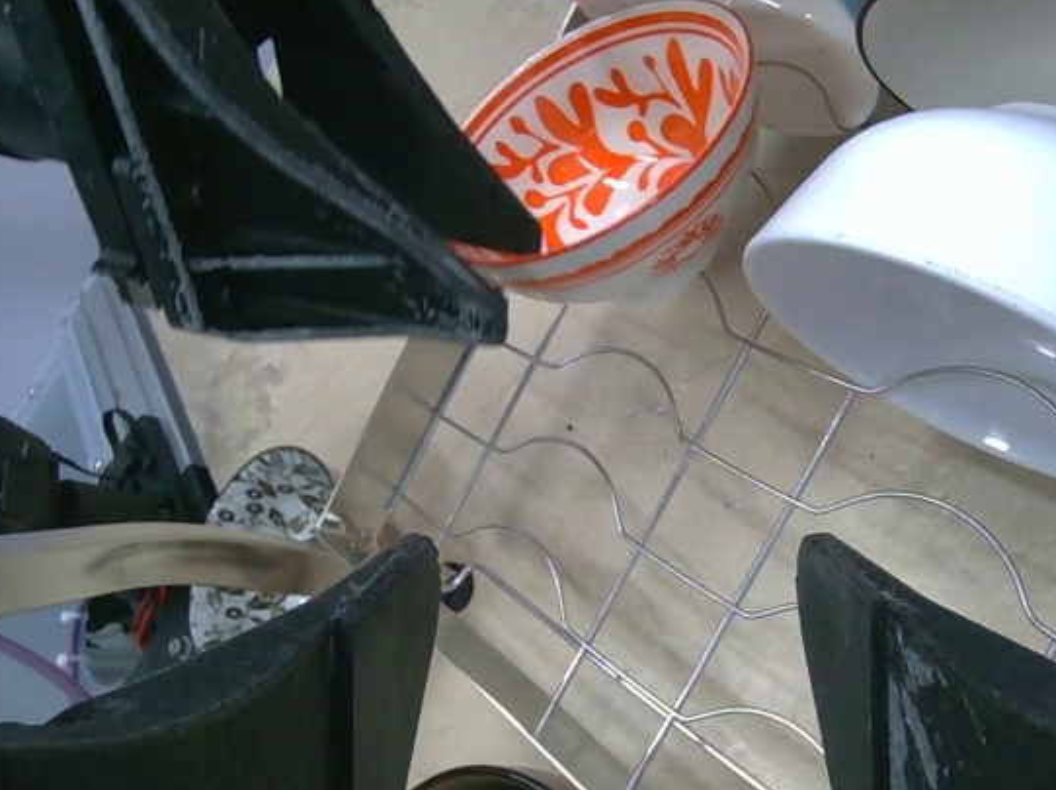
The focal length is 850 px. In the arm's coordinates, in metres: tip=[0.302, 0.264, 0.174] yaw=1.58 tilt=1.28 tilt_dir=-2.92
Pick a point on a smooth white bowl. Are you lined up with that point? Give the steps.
Smooth white bowl: at (998, 242)
Going straight down, the gripper lands at: (905, 636)
Offset right in the image ≈ 0.063 m
Offset up in the image ≈ 0.063 m
Image right, in the arm's axes = (cos(yaw), sin(yaw)) = (cos(1.58), sin(1.58)) = (-0.009, 1.000)
Image up, in the arm's axes = (-sin(yaw), cos(yaw)) = (-1.000, -0.009)
Move = offset right × image right + offset up × image up = 0.063 × (-0.009, 1.000) + 0.063 × (-1.000, -0.009) = (-0.064, 0.062) m
New position = tip + move = (0.302, 0.264) + (-0.064, 0.062) = (0.238, 0.326) m
Distance to move = √((-0.064)² + 0.062²) = 0.089 m
Lined up (within 0.02 m)? 0.089 ≥ 0.02, so no
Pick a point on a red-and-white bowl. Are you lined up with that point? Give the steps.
Red-and-white bowl: at (613, 127)
Going straight down, the gripper lands at: (905, 636)
Offset right in the image ≈ -0.063 m
Offset up in the image ≈ 0.179 m
Image right, in the arm's axes = (cos(yaw), sin(yaw)) = (cos(1.58), sin(1.58)) = (-0.009, 1.000)
Image up, in the arm's axes = (-sin(yaw), cos(yaw)) = (-1.000, -0.009)
Move = offset right × image right + offset up × image up = -0.063 × (-0.009, 1.000) + 0.179 × (-1.000, -0.009) = (-0.178, -0.065) m
New position = tip + move = (0.302, 0.264) + (-0.178, -0.065) = (0.124, 0.199) m
Distance to move = √((-0.178)² + (-0.065)²) = 0.189 m
Lined up (within 0.02 m)? 0.189 ≥ 0.02, so no
